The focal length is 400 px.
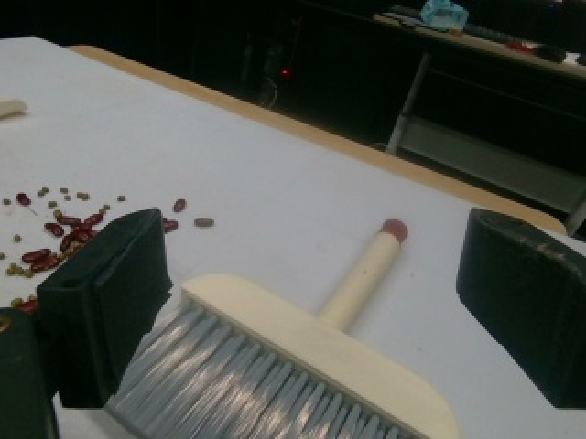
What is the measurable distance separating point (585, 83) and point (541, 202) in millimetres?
766

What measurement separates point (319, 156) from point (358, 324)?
0.794 feet

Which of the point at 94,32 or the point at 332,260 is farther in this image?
the point at 94,32

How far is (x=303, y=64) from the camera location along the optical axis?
6.471ft

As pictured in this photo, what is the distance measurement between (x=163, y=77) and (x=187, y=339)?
0.516 m

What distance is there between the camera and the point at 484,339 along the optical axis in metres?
0.276

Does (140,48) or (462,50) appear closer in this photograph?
(462,50)

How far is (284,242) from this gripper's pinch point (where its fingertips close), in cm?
20.4

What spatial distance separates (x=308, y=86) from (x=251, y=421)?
6.424ft

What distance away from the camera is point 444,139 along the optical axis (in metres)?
1.689

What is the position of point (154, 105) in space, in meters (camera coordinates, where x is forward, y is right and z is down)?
(0.488, -0.172, -0.142)

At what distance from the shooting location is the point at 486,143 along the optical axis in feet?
5.339

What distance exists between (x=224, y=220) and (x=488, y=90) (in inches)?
60.35

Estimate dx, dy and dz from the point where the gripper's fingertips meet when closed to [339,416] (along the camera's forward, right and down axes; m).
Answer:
(0.088, 0.018, 0.093)

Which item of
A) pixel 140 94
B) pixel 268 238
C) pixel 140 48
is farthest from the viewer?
pixel 140 48

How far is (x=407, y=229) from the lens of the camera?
0.370m

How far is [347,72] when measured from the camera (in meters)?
1.829

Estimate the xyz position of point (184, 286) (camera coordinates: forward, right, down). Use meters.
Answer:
(0.249, -0.069, 0.042)

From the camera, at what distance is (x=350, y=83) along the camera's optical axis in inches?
72.39

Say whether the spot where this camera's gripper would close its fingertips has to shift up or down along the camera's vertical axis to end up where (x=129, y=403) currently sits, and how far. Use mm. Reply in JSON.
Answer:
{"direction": "down", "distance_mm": 80}

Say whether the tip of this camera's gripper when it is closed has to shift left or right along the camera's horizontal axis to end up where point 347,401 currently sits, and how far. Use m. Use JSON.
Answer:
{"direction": "right", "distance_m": 0.023}

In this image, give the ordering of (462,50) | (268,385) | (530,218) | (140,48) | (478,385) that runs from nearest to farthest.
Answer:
1. (268,385)
2. (478,385)
3. (530,218)
4. (462,50)
5. (140,48)

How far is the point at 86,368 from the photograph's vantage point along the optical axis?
64mm

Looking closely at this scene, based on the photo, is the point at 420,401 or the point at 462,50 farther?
the point at 462,50

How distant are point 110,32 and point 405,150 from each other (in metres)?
1.262

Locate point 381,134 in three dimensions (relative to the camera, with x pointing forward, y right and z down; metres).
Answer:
(1.811, 0.400, -0.385)

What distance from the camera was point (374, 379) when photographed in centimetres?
21.4
